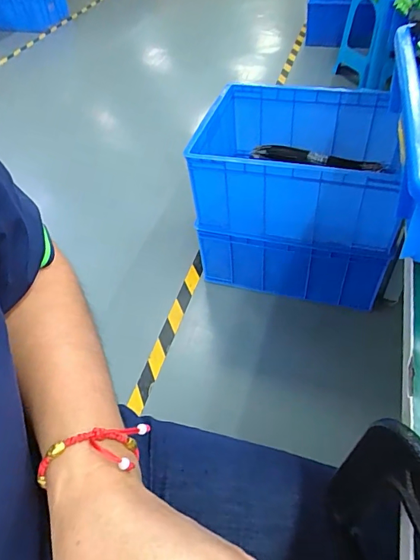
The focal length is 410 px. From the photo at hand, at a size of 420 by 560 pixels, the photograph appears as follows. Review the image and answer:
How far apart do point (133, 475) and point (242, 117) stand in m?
1.267

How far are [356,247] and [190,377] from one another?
0.542 meters

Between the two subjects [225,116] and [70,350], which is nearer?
[70,350]

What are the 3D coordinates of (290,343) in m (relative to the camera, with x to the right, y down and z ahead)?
(0.210, 0.165, 1.070)

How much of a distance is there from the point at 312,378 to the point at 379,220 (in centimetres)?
40.0

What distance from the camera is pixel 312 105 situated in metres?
1.201

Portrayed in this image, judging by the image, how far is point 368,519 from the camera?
27.7cm

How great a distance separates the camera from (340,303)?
3.830 feet

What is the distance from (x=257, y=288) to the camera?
1.236 meters

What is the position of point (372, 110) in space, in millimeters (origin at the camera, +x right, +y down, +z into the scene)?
(453, -473, 1145)

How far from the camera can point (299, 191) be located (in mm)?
970

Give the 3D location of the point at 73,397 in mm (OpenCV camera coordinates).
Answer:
(-79, 68, 237)

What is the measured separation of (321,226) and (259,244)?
0.567 feet

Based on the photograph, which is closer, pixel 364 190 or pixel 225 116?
pixel 364 190

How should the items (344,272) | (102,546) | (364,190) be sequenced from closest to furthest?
(102,546) → (364,190) → (344,272)

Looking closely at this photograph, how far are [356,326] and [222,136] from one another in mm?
709

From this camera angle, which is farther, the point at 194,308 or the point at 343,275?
the point at 194,308

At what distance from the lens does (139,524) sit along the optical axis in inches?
6.87

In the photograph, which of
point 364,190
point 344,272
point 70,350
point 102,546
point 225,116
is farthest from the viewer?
point 225,116

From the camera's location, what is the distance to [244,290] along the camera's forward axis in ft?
4.131

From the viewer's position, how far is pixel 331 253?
3.499ft

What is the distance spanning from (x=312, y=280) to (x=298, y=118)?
20.04 inches

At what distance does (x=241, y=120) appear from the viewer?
1.318 metres
